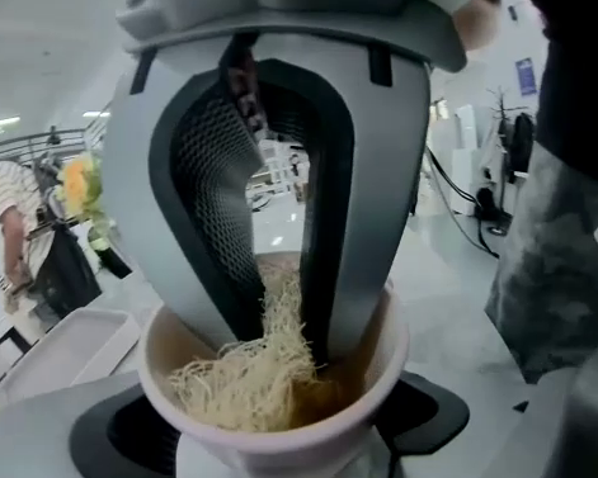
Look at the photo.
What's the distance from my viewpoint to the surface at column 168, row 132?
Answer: Somewhere near 49mm.
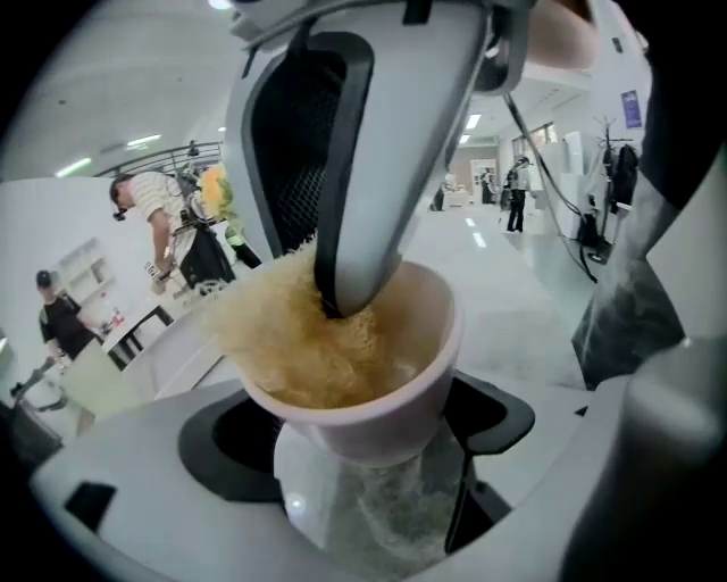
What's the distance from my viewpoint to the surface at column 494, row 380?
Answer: Somewhere near 99mm.
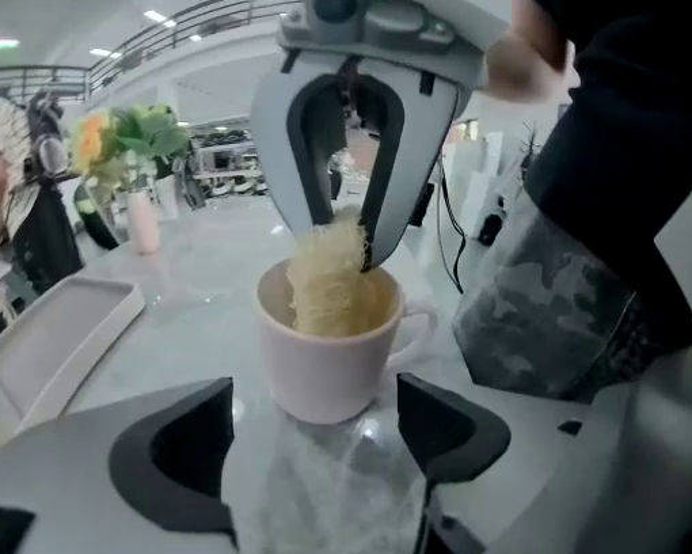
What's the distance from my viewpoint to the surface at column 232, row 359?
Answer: Somewhere near 153mm.
